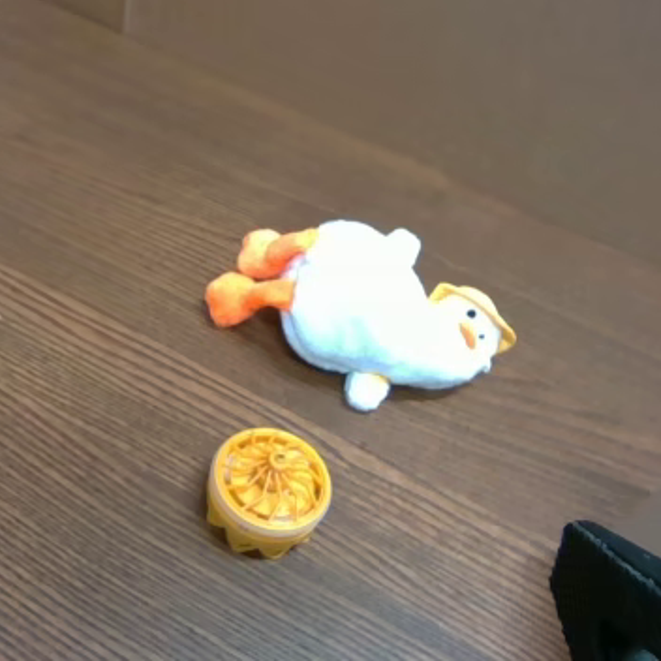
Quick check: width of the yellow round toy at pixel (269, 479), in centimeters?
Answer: 5.1
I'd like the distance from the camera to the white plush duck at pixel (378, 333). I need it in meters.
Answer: 0.309
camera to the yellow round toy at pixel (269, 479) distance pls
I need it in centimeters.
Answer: 24.9
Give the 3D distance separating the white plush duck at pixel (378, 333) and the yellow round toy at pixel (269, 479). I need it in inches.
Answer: 4.0
